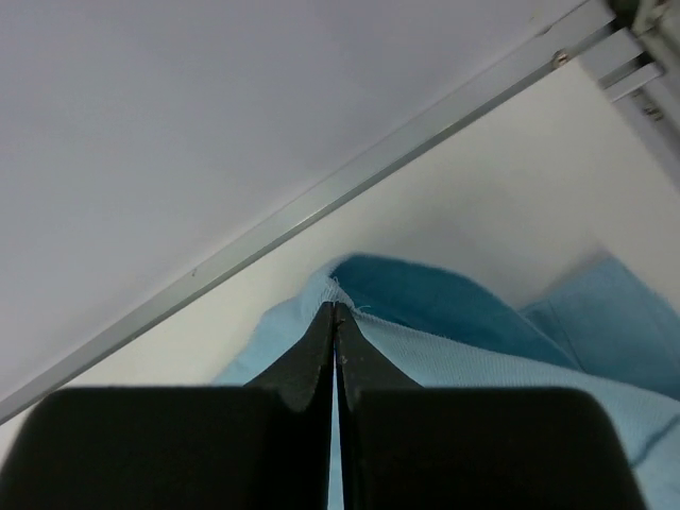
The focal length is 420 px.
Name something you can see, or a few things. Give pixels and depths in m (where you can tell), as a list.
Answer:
- soft light-blue cloth trousers [499,372]
- silver metal rail [267,230]: 0.355 m
- white worktop [499,203]: 0.266 m

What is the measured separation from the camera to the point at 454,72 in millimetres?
284

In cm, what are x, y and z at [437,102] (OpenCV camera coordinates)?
(7.2, -11.1, 30.0)

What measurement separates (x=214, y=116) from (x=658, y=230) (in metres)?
0.256

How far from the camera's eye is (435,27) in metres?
0.240

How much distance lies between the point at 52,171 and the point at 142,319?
22.0 centimetres

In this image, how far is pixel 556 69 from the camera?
26.0 centimetres

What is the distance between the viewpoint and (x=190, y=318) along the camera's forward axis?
37.5 cm

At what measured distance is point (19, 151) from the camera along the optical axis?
206mm

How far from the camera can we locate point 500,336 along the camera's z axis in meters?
0.239

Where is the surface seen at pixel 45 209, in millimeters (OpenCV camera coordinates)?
(-178, -28, 250)

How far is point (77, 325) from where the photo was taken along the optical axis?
0.411 metres

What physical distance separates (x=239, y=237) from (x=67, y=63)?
0.673 ft

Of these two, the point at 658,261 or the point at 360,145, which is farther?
the point at 360,145

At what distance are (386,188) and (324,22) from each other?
0.124m

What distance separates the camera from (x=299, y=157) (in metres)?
0.304

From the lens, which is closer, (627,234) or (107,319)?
(627,234)

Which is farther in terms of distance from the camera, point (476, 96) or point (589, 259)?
point (476, 96)
